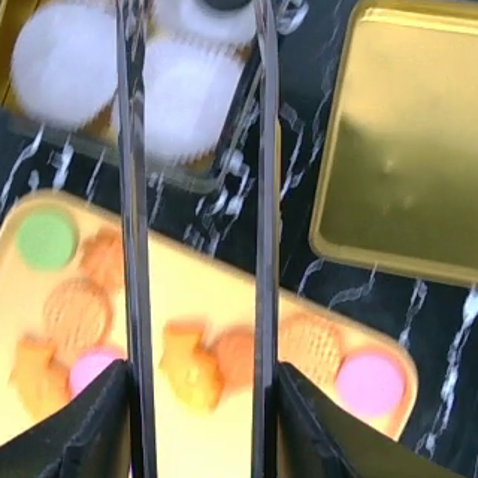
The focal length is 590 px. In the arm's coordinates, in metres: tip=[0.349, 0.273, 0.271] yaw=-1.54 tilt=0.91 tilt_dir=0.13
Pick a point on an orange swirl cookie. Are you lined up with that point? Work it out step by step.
Orange swirl cookie: pixel (76, 309)
Going straight down, the gripper lands at: (251, 337)
Gap right in the picture ≈ -0.120 m
Gap up in the picture ≈ 0.020 m
Picture right, in the arm's axes = (cos(yaw), sin(yaw)) = (cos(-1.54), sin(-1.54)) = (0.031, -1.000)
Picture up, in the arm's axes = (-sin(yaw), cos(yaw)) = (1.000, 0.031)
Move = gap right × picture right + gap up × picture up = -0.120 × (0.031, -1.000) + 0.020 × (1.000, 0.031) = (0.016, 0.121) m
Target = tip + move = (0.349, 0.273) + (0.016, 0.121) = (0.365, 0.394) m
Distance to move = √(0.016² + 0.121²) = 0.122 m
Lined up (within 0.02 m)? 0.122 ≥ 0.02, so no
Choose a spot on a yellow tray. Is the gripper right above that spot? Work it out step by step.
Yellow tray: pixel (475, 111)
Going straight down, the gripper lands at: (251, 337)
Gap right in the picture ≈ 0.151 m
Gap up in the picture ≈ 0.150 m
Picture right, in the arm's axes = (cos(yaw), sin(yaw)) = (cos(-1.54), sin(-1.54)) = (0.031, -1.000)
Picture up, in the arm's axes = (-sin(yaw), cos(yaw)) = (1.000, 0.031)
Move = gap right × picture right + gap up × picture up = 0.151 × (0.031, -1.000) + 0.150 × (1.000, 0.031) = (0.155, -0.146) m
Target = tip + move = (0.349, 0.273) + (0.155, -0.146) = (0.504, 0.127) m
Distance to move = √(0.155² + (-0.146)²) = 0.213 m
Lined up (within 0.02 m)? 0.213 ≥ 0.02, so no
